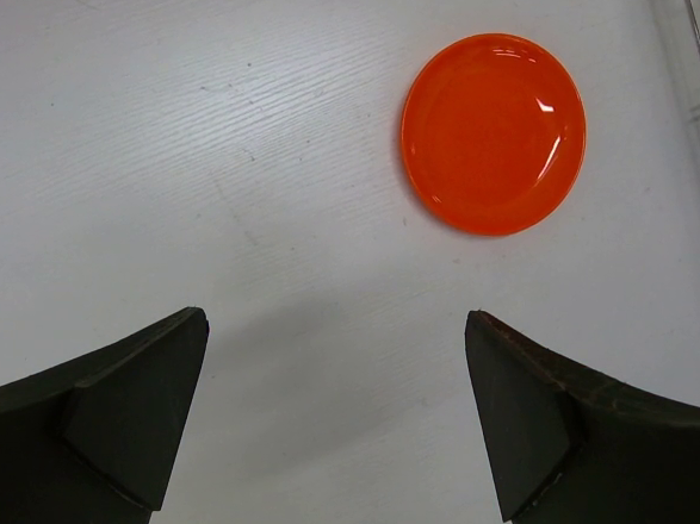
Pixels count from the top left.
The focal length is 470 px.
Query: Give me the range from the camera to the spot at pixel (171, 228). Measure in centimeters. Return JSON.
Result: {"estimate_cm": 34.3}
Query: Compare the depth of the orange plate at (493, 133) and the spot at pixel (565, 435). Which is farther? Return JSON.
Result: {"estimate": "orange plate at (493, 133)"}
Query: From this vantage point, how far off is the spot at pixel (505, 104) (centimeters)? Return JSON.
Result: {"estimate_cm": 36.4}
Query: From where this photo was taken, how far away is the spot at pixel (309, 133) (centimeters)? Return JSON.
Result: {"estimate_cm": 35.0}
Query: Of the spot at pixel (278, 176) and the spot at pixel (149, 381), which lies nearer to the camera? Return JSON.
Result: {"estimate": "spot at pixel (149, 381)"}
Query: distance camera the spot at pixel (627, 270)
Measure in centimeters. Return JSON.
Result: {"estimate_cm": 40.6}
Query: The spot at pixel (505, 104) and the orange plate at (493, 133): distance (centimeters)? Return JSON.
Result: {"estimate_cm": 2.4}
